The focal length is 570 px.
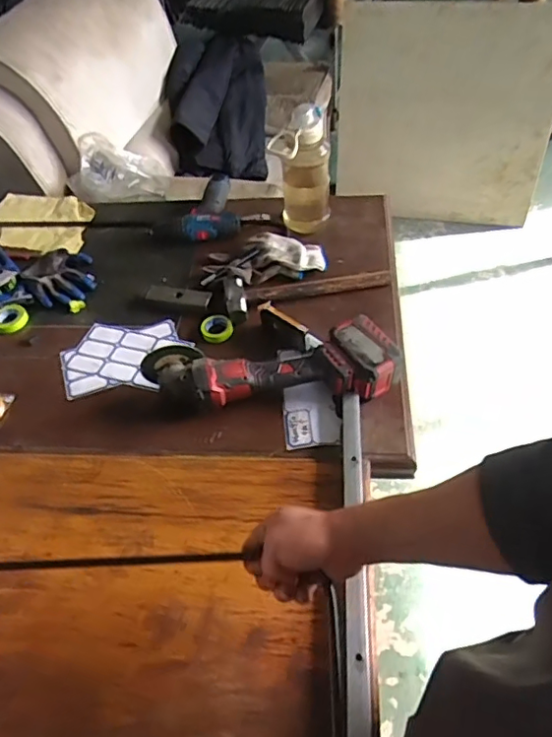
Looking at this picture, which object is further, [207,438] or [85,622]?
[207,438]

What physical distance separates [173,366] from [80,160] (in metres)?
1.184

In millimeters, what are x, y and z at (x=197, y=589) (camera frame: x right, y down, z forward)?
(-102, 285, 733)

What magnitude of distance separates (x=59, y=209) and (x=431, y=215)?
1690mm

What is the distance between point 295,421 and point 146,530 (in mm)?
273

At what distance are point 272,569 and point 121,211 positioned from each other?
109.4 centimetres

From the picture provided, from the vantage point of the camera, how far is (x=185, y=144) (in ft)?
6.883

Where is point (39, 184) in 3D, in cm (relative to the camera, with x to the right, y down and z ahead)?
(-73.0, -56.7, 176.2)

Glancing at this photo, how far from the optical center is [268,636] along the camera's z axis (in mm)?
690

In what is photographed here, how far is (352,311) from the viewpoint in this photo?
107.8 centimetres

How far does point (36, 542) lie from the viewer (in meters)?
0.794

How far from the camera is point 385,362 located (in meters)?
0.861

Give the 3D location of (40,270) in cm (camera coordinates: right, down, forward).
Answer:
(-48.7, -20.3, 117.9)

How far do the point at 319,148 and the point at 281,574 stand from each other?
79.8 cm

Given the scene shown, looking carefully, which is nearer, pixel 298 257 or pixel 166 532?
pixel 166 532

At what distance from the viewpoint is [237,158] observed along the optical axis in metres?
2.144

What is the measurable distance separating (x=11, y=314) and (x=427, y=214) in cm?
189.3

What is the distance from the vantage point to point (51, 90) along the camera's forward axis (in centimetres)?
171.4

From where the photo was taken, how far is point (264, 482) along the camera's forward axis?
826mm

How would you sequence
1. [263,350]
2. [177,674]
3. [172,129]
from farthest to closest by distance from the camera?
[172,129] → [263,350] → [177,674]

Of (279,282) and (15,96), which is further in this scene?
(15,96)

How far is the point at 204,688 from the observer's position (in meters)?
0.659

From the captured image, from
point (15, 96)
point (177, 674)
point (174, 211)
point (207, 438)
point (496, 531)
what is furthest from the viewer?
point (15, 96)
